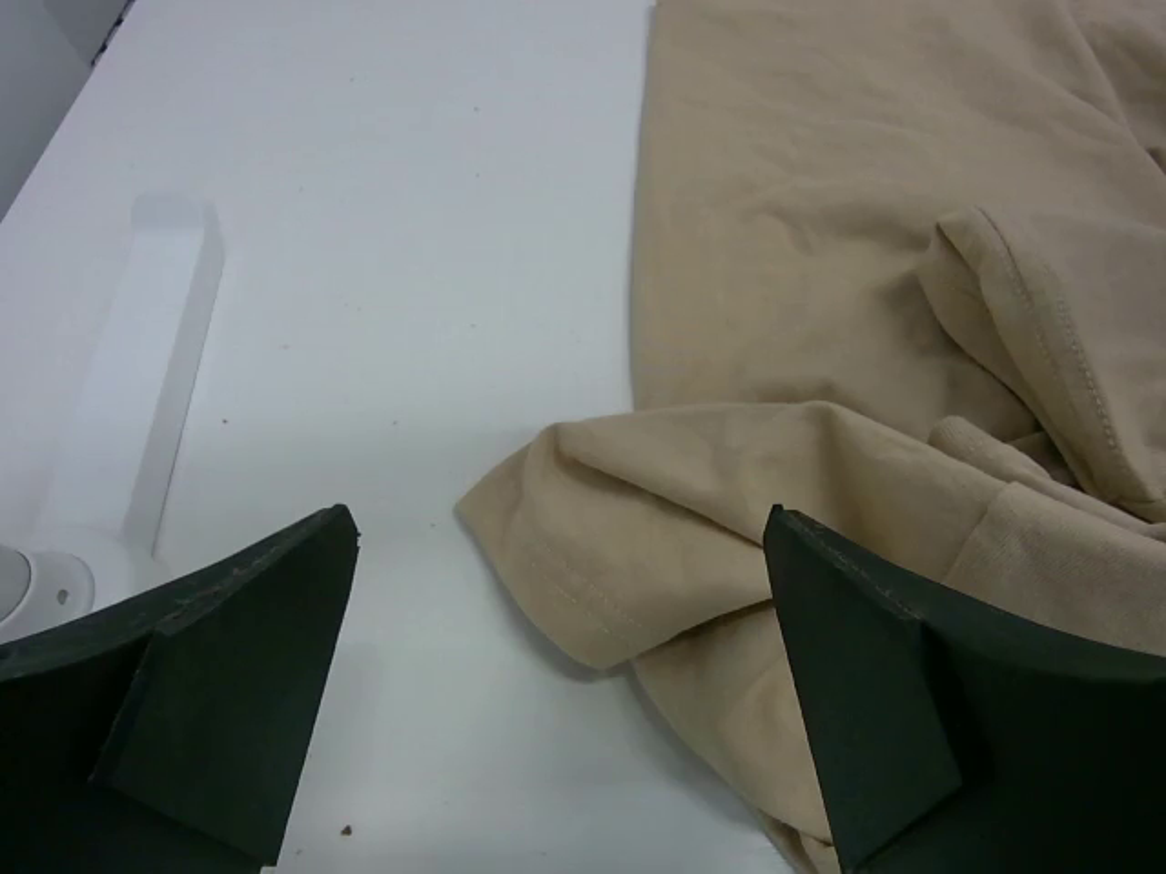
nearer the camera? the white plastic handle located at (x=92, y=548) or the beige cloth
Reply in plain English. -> The white plastic handle located at (x=92, y=548) and the beige cloth differ in depth, and the closer of them is the white plastic handle.
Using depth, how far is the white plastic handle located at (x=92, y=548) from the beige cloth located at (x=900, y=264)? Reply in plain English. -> The vector from the white plastic handle located at (x=92, y=548) to the beige cloth located at (x=900, y=264) has a length of 0.299 m.
